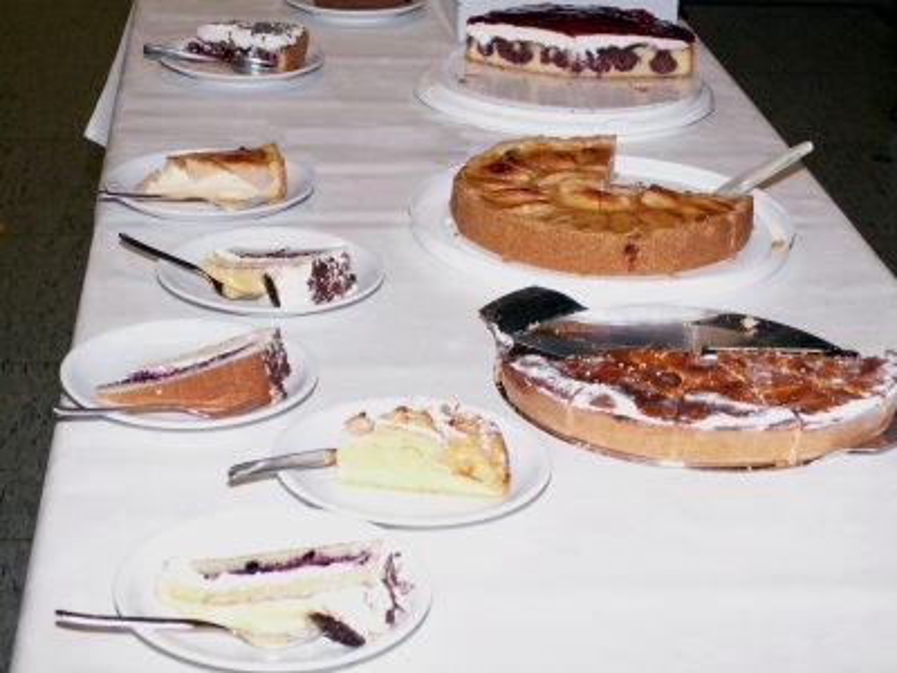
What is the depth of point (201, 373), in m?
1.429
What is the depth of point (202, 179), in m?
1.786
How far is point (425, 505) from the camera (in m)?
1.334
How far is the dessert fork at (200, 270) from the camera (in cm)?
161.6
